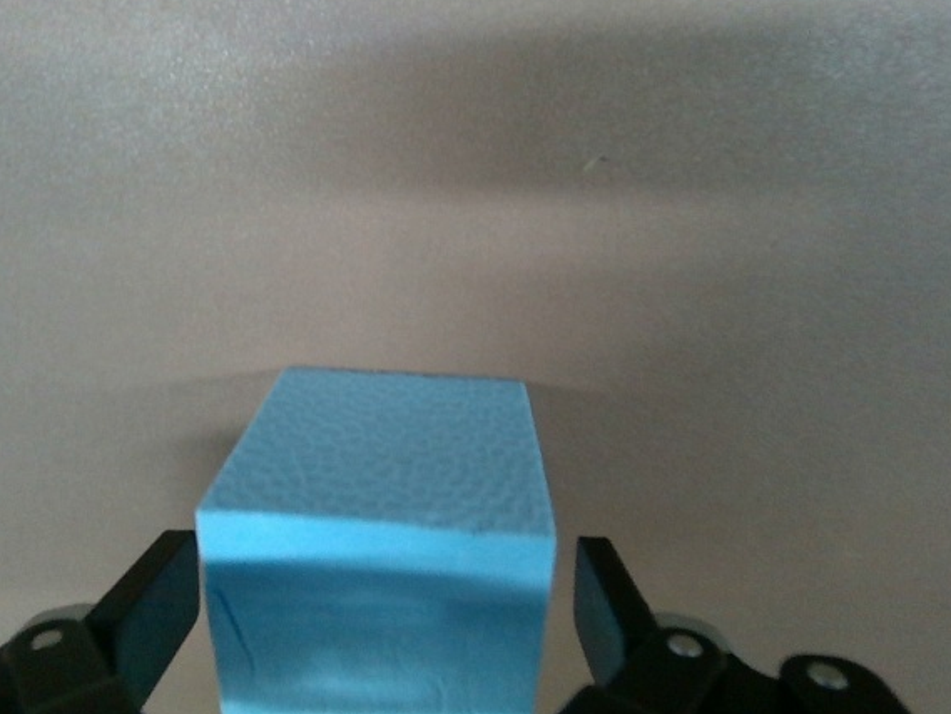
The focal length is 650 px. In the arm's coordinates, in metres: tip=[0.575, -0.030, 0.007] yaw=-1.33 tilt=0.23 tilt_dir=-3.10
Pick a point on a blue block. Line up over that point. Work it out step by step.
Blue block: pixel (376, 576)
Spot straight below the gripper: (389, 560)
Offset right in the picture ≈ 0.004 m
Offset up in the picture ≈ 0.039 m (measured in the arm's xy plane; from this camera angle, the point appears below the landing spot)
Picture right, in the arm's axes = (cos(yaw), sin(yaw)) = (cos(-1.33), sin(-1.33)) = (0.238, -0.971)
Picture up, in the arm's axes = (-sin(yaw), cos(yaw)) = (0.971, 0.238)
Move = offset right × picture right + offset up × picture up = 0.004 × (0.238, -0.971) + 0.039 × (0.971, 0.238) = (0.039, 0.005) m
Goal = tip + move = (0.575, -0.030) + (0.039, 0.005) = (0.614, -0.025) m
Distance to move = √(0.039² + 0.005²) = 0.039 m
Lined up already (within 0.02 m)? 0.039 ≥ 0.02, so no
